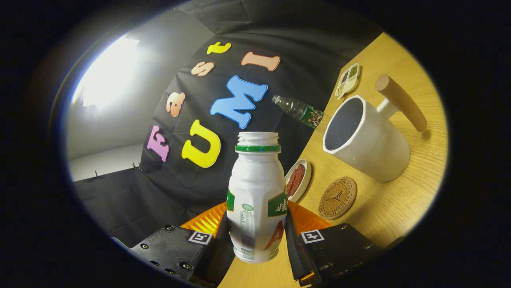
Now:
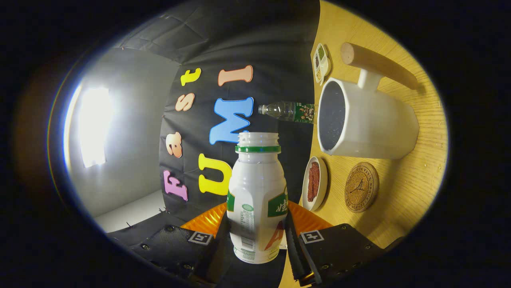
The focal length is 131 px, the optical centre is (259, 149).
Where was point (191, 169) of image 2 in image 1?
[181, 131]
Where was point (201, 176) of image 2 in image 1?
[188, 141]
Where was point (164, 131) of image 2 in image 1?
[171, 88]
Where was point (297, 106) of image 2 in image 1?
[308, 108]
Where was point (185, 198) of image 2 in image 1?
[163, 159]
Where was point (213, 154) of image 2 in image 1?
[209, 124]
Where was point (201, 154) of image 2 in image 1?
[197, 120]
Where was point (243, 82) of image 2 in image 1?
[265, 69]
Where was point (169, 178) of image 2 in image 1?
[156, 134]
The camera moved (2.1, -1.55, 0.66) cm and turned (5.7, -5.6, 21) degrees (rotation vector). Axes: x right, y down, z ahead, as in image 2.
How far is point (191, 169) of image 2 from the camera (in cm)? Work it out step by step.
In image 1: (181, 131)
Lens distortion: too large to triangulate
Depth by eye ≈ 90.6 cm
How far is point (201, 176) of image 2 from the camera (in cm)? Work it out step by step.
In image 1: (188, 141)
Lens distortion: too large to triangulate
Depth by eye ≈ 88.1 cm
